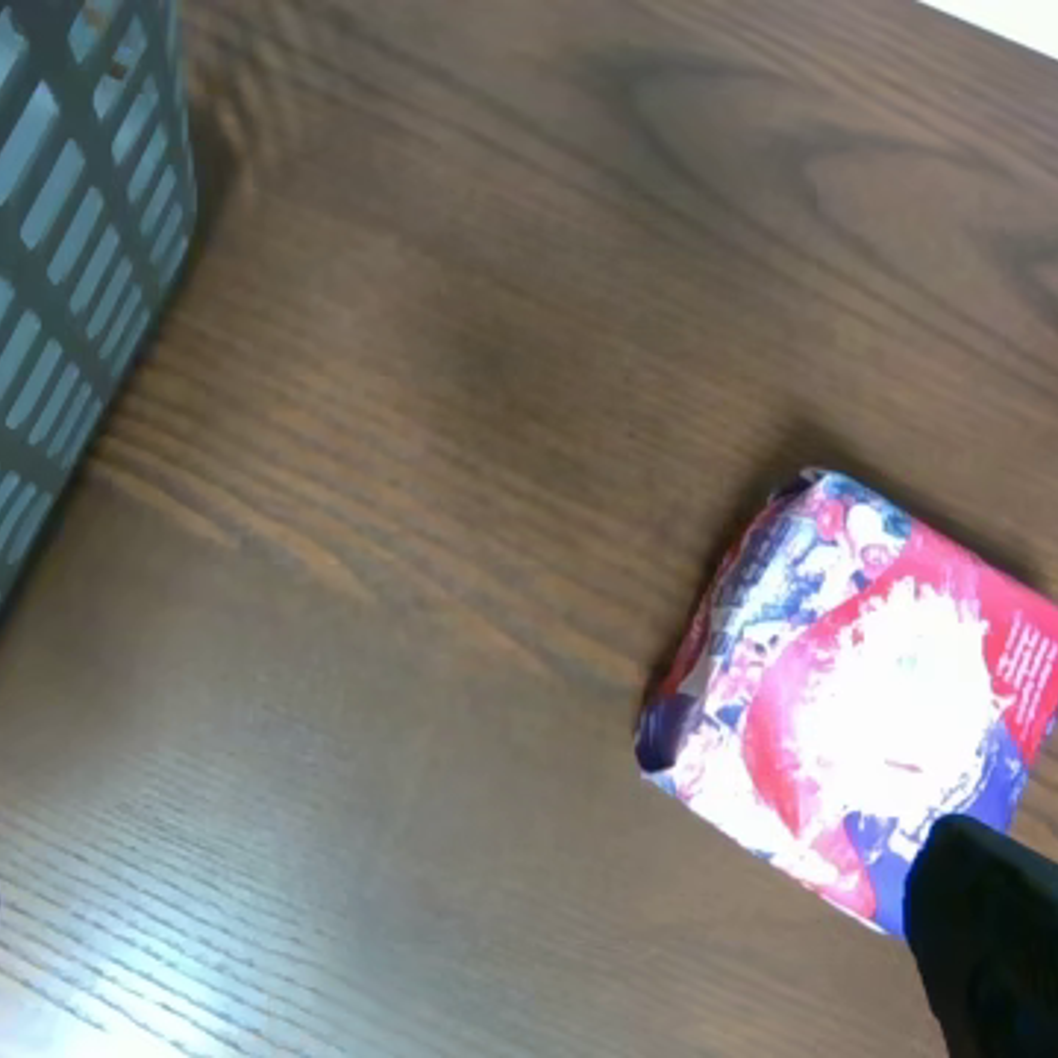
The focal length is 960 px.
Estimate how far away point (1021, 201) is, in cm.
42.9
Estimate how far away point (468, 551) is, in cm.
38.6
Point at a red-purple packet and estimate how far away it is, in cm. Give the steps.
Pixel: (856, 703)
Opposite edges: (765, 859), (955, 545)
Apparent span = √((955 − 765)² + (859 − 545)²) = 367 px
True span ≈ 13.1 cm
Distance from the camera = focal length × true span ÷ apparent span = 960 × 13.1 ÷ 367 = 34.3 cm
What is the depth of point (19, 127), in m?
0.199
